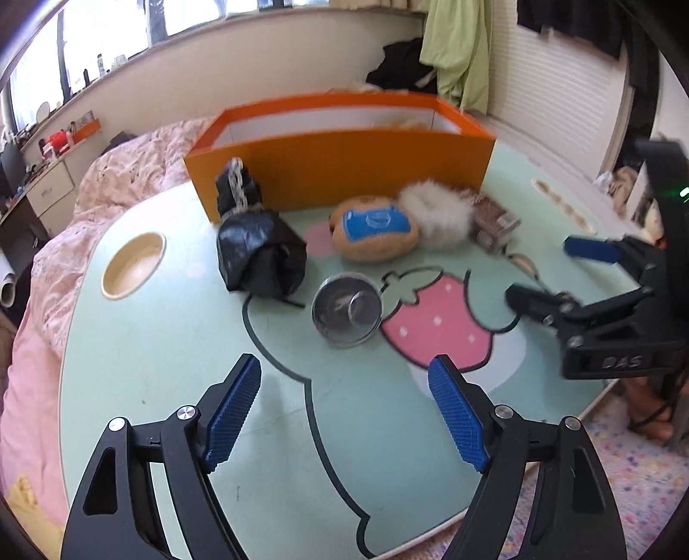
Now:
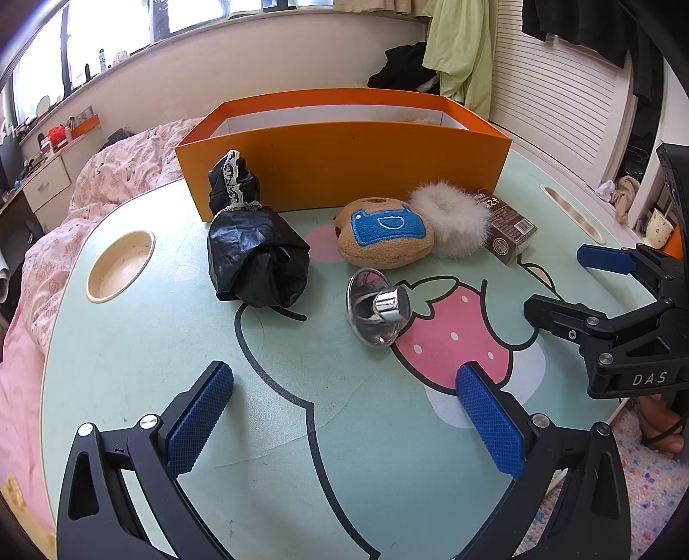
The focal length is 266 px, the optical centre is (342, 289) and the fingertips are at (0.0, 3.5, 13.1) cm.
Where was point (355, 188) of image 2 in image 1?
[348, 188]
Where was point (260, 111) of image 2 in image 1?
[259, 116]
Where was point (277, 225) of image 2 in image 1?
[277, 225]
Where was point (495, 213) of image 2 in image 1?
[480, 208]
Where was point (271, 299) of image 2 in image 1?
[274, 290]
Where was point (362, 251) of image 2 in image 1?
[352, 246]
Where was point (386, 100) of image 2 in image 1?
[379, 102]
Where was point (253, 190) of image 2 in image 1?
[256, 194]
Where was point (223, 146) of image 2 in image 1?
[227, 154]
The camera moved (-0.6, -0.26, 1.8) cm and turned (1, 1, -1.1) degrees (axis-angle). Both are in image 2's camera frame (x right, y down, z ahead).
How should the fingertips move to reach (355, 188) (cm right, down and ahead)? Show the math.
Match in image 1: (348, 188)
Lens distortion: small
With the camera's turn undone = (348, 188) rotated by (-1, -1, 1.1) degrees = (345, 193)
Parallax in x = 345 - 355 = -10 px
Pixels from centre = 345 - 342 = 3 px
Depth = (focal length * move right - pixels from centre * move ahead) / parallax = (266 * (-0.6) - 3 * 1.8) / (-10) = (-159.6 - 5.4) / (-10) = -165 / (-10) = 16.5 cm
Right of the camera ~ 0.8 cm
Down from the camera ~ -6.6 cm
From the fingertips = (right, down, depth) - fingertips = (0.8, -6.6, 16.5) - (0.0, 3.5, 13.1) = (0.8, -10.1, 3.4) cm
Would the fingertips close on that exact spot? no
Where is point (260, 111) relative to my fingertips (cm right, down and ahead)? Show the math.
Match in image 1: (259, 116)
Lens distortion: too large to triangulate
Estimated depth ~ 20.6 cm
Right of the camera ~ -8.0 cm
Down from the camera ~ -17.2 cm
From the fingertips = (right, down, depth) - fingertips = (-8.0, -17.2, 20.6) - (0.0, 3.5, 13.1) = (-8.0, -20.7, 7.5) cm
Would the fingertips close on that exact spot? no
